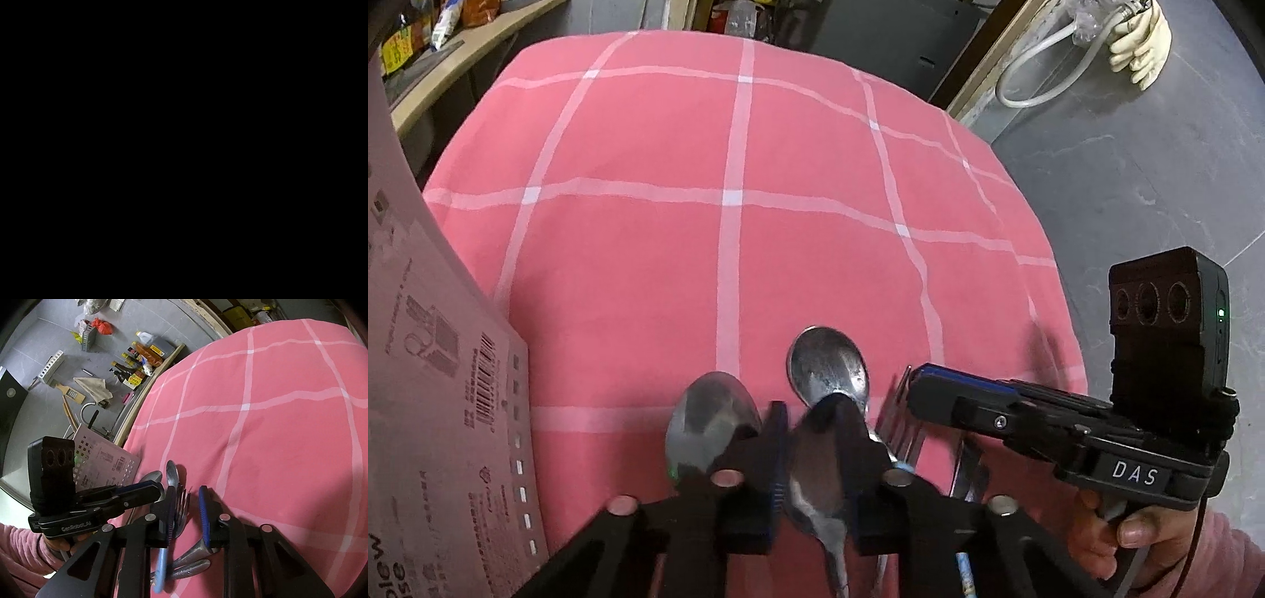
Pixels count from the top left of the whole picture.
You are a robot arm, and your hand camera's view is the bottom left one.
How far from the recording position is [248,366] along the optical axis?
13.0 centimetres

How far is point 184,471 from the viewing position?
143 millimetres

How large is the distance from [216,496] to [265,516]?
4.2 centimetres

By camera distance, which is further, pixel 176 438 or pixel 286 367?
pixel 176 438

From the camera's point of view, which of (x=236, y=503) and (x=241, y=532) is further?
(x=236, y=503)

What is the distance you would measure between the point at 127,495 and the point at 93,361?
46.27 inches

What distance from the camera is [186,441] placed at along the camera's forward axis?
0.525ft

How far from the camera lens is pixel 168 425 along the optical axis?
20.7 cm

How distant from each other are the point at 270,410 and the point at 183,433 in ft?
0.341

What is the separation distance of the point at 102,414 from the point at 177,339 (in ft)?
2.326

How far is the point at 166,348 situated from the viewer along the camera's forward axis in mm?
607

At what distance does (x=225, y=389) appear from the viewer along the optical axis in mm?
144

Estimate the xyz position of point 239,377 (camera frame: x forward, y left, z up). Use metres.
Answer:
(0.136, -0.062, 0.088)

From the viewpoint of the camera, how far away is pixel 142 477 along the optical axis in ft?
0.688

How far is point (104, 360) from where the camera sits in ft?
2.630

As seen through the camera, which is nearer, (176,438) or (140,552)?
(140,552)

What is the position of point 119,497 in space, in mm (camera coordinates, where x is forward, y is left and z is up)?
(120, 62, -41)
